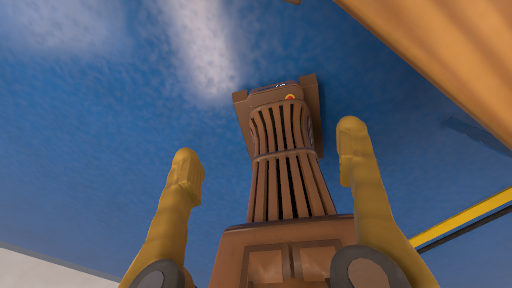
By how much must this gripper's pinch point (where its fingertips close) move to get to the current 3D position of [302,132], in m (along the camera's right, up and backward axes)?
(0.199, 0.054, -0.665)

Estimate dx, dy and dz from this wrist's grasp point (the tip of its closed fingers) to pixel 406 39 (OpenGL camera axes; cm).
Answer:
(24.4, 17.7, -16.5)

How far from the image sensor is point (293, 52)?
976mm

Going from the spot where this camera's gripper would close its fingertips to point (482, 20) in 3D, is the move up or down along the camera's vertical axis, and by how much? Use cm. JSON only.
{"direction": "up", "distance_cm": 19.6}

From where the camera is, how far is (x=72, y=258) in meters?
2.348

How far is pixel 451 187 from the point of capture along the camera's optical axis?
1.370 metres

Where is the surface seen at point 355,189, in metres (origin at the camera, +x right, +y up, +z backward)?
(0.042, -0.019, -0.076)

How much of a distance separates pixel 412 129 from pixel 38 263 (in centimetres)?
439.1

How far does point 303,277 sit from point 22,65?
1.848 metres

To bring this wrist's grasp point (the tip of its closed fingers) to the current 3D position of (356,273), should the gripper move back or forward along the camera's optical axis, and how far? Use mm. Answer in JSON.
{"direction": "back", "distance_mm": 89}

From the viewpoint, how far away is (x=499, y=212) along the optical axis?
144.9 cm

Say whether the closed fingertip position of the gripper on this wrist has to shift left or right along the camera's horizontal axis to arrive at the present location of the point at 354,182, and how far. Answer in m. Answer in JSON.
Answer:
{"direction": "right", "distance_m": 0.038}

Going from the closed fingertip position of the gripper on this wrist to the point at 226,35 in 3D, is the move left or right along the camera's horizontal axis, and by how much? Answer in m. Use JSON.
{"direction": "left", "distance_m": 0.162}

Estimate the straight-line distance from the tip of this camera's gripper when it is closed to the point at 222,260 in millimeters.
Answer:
341

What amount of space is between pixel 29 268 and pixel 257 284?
377.9cm

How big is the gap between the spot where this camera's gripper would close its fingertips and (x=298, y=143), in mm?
604

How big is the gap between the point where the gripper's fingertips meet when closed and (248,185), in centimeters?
140.1

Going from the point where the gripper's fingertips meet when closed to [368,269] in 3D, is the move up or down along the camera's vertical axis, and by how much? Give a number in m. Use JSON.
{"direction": "down", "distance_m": 0.029}

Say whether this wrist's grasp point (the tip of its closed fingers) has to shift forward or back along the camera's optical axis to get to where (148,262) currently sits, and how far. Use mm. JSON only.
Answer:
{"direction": "back", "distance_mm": 68}

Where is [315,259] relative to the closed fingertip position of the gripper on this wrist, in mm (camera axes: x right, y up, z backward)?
(100, -203, -188)
